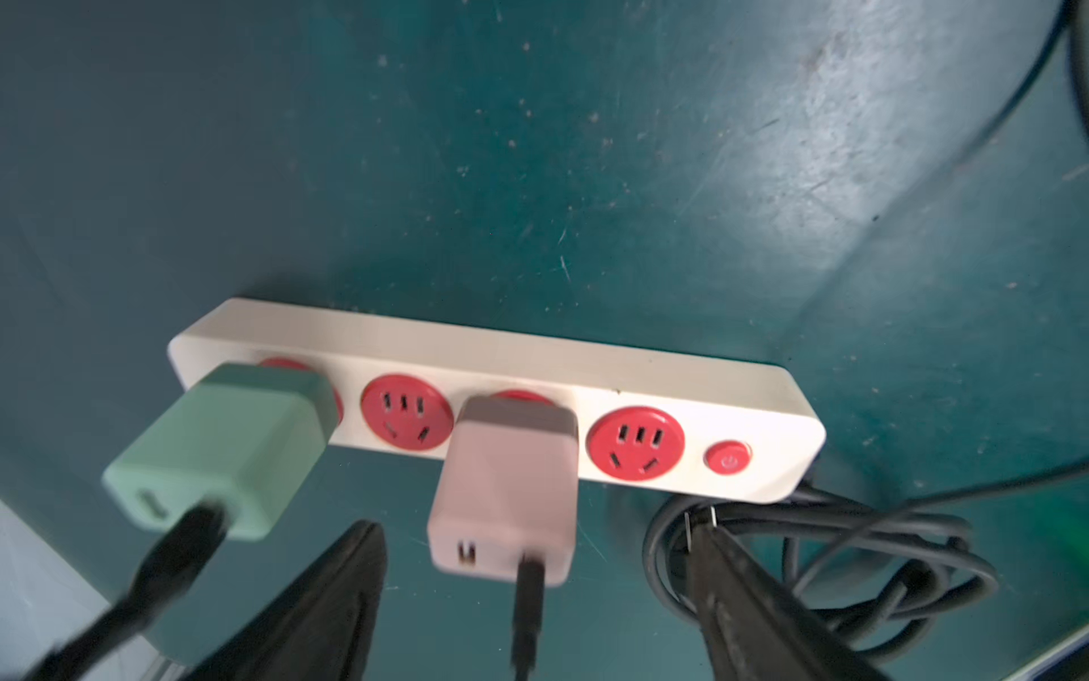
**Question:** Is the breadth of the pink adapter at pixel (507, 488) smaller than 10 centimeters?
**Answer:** yes

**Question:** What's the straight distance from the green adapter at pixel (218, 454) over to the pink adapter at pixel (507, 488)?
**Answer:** about 8.1 centimeters

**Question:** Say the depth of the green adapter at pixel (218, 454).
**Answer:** about 10.5 centimeters

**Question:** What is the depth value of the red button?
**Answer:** about 14.4 centimeters

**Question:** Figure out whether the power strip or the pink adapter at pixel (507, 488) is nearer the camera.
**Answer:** the pink adapter

